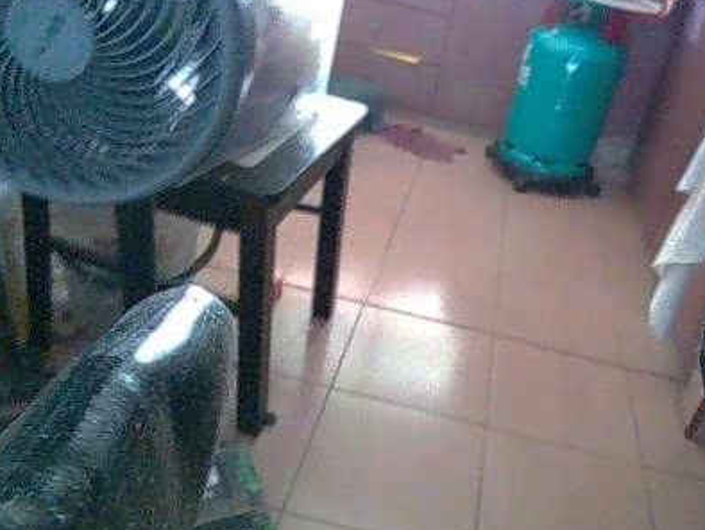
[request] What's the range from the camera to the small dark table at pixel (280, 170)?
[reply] The camera is 95.3 cm from the small dark table at pixel (280, 170).
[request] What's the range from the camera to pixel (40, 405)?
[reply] The camera is 7.0 cm from pixel (40, 405).
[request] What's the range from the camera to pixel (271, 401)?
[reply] The camera is 116.4 cm from pixel (271, 401).
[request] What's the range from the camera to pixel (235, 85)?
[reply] The camera is 52.4 cm from pixel (235, 85).
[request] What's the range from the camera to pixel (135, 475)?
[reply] The camera is 7.0 cm from pixel (135, 475).
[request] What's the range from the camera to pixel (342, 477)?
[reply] The camera is 104.9 cm from pixel (342, 477).
